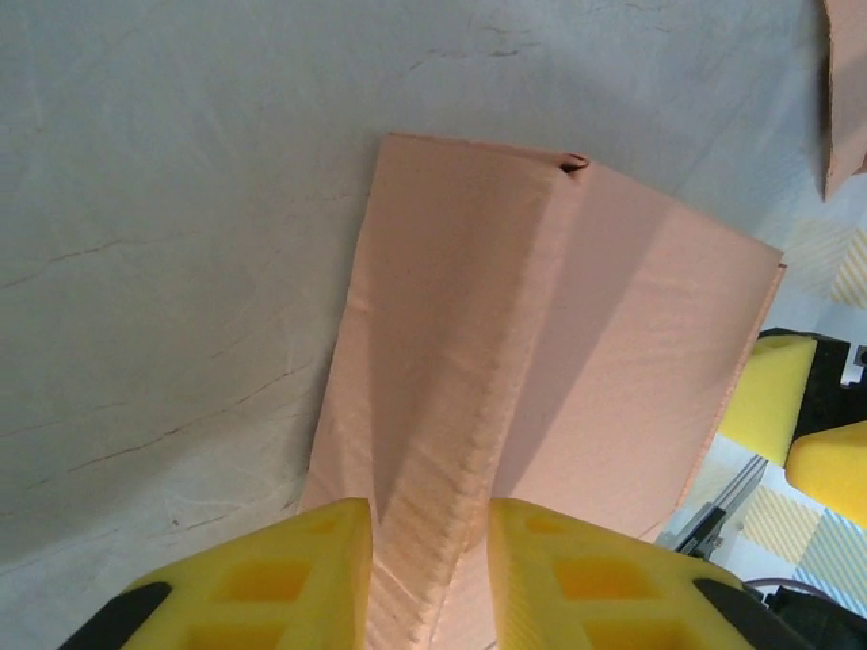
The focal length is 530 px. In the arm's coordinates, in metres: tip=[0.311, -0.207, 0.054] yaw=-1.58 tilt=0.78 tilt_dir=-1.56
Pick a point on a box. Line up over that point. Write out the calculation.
Box: pixel (447, 406)
Going straight down, the gripper lands at: (420, 520)
Error right in the picture: about 0.009 m
Error up in the picture: about 0.019 m
Picture right, in the arm's axes = (cos(yaw), sin(yaw)) = (cos(-1.58), sin(-1.58)) = (-0.009, -1.000)
Picture up, in the arm's axes = (-sin(yaw), cos(yaw)) = (1.000, -0.009)
Move = error right * picture right + error up * picture up = 0.009 * (-0.009, -1.000) + 0.019 * (1.000, -0.009) = (0.019, -0.009) m
Goal = tip + move = (0.311, -0.207) + (0.019, -0.009) = (0.330, -0.216) m
Length of the move = sqrt(0.019^2 + (-0.009)^2) = 0.021 m
Lined up already (within 0.02 m)? 0.021 >= 0.02, so no
